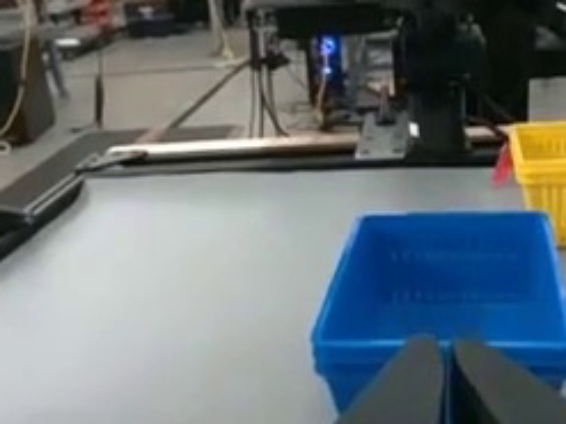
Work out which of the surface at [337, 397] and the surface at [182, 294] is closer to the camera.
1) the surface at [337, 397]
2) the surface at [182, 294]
1
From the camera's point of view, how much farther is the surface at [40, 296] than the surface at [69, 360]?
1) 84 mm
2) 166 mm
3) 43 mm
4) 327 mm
1
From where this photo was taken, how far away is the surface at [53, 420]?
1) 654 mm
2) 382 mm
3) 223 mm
2
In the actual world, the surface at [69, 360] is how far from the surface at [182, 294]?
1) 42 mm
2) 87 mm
2
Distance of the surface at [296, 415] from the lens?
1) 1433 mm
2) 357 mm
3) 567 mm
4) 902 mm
2
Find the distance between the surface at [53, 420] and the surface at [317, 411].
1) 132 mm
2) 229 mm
1
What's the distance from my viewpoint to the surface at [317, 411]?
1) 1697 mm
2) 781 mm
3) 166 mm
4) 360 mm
4
